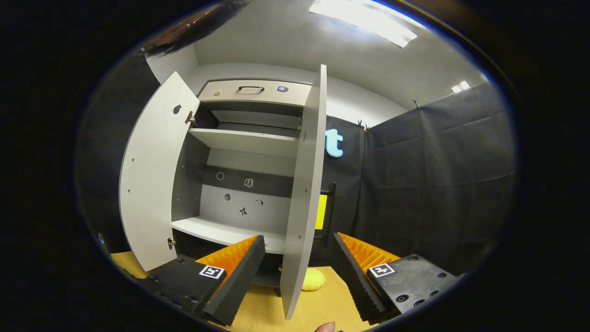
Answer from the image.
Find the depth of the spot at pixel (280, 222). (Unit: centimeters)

72.8 centimeters

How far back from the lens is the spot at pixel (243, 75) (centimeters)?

159.7 centimeters

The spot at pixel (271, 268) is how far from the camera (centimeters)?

54.9 centimeters

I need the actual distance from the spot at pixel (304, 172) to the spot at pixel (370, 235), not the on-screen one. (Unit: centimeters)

100.3 centimeters

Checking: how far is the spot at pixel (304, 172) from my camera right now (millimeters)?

300 millimeters

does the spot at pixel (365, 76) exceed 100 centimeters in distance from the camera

yes

